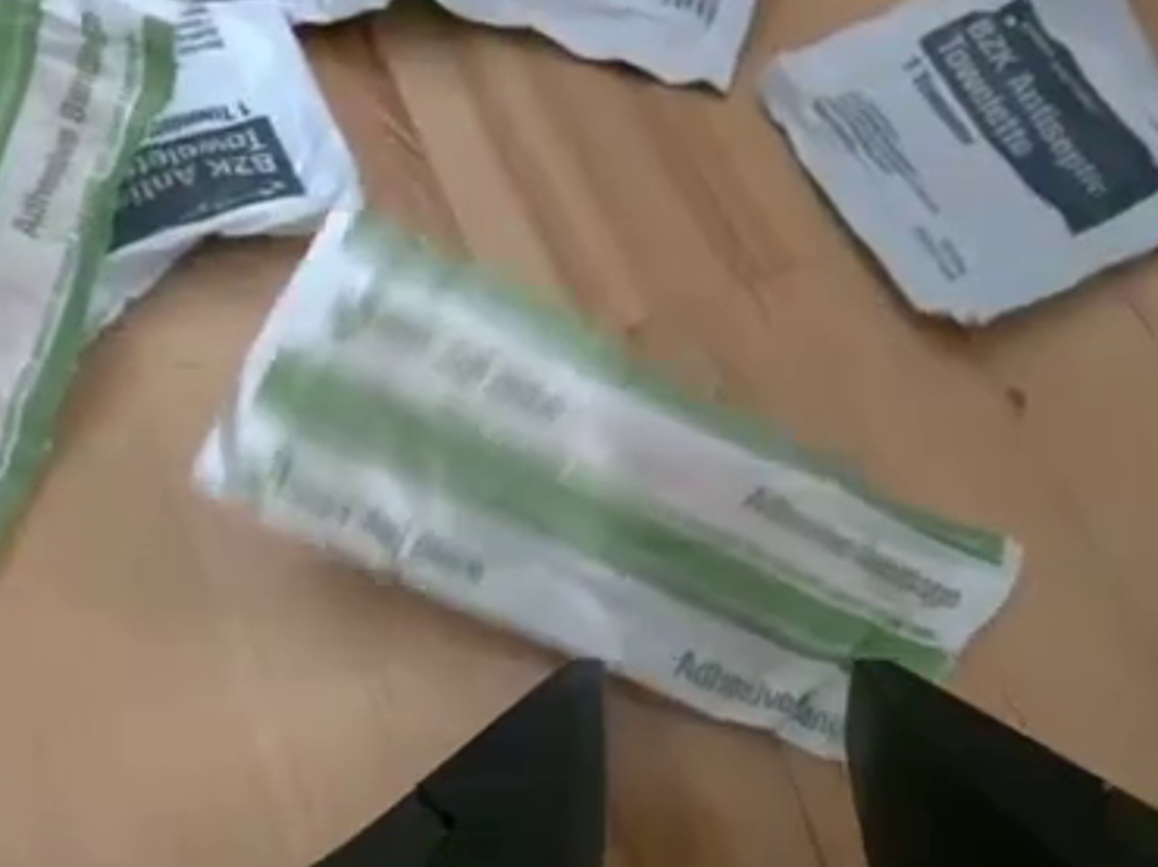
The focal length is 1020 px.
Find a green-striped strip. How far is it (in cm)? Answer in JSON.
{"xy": [352, 417], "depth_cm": 10.8}
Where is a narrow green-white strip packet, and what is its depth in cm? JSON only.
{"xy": [449, 433], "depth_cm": 10.9}
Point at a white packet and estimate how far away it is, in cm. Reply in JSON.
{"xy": [984, 126], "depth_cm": 14.2}
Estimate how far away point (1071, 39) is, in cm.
14.8
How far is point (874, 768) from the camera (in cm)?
9.4
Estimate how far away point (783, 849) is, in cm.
10.9
